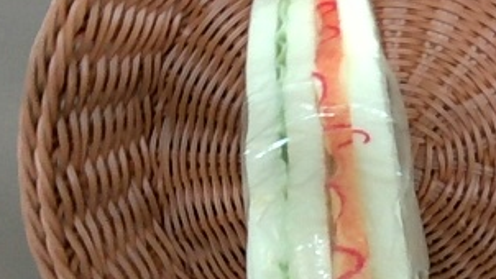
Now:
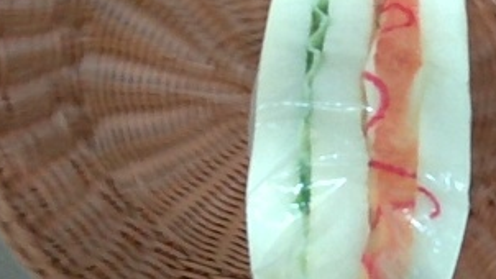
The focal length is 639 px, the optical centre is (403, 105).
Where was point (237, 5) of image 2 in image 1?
hidden
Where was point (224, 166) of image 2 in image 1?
hidden
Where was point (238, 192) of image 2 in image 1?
hidden
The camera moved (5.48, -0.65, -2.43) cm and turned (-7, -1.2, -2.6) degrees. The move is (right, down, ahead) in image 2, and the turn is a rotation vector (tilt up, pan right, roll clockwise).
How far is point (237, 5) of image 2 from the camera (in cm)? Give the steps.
In image 1: hidden, so can't triangulate
Estimated depth: about 30.9 cm
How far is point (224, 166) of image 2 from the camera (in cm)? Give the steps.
In image 1: hidden, so can't triangulate
Estimated depth: about 33.1 cm
